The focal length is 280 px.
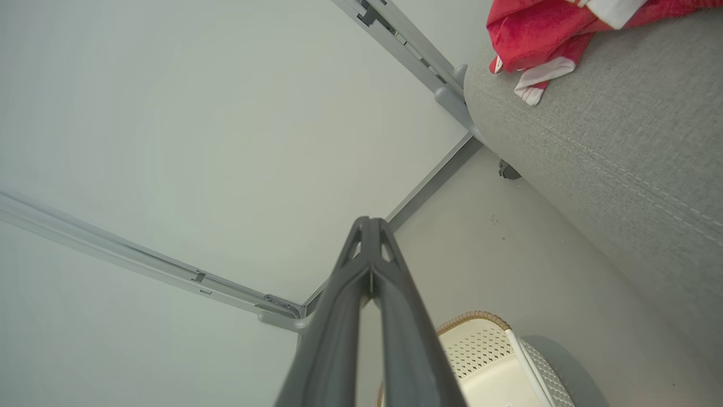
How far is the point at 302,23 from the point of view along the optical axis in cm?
62.1

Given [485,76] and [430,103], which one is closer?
[485,76]

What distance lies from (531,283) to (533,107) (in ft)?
1.241

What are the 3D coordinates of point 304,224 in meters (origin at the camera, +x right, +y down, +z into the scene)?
(-0.185, 0.067, 0.924)

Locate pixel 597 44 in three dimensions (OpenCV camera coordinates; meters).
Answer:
(0.201, -0.135, 0.223)

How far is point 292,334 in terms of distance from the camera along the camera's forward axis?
3.343ft

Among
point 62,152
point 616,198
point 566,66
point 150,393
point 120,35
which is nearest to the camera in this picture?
point 616,198

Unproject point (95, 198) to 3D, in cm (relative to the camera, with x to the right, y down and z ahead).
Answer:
(-80.0, -1.8, 80.8)

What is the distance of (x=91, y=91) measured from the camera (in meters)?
0.655

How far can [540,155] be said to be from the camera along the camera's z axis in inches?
10.99

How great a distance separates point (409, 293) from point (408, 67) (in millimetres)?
721

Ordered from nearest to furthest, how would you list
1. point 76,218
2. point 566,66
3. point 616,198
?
point 616,198 → point 566,66 → point 76,218

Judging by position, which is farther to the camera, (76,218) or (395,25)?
(76,218)

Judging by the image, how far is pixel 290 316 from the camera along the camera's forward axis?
109.0 centimetres

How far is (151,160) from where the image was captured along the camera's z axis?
76.4 cm

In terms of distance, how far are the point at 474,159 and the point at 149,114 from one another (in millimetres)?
902

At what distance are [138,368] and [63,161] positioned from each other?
60.5cm

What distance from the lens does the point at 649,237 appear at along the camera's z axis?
0.181 meters

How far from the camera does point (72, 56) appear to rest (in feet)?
2.005

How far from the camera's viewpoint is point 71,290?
687 mm

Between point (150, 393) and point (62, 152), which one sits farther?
point (62, 152)

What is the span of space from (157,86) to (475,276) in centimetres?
89.3

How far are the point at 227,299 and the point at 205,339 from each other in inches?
5.78
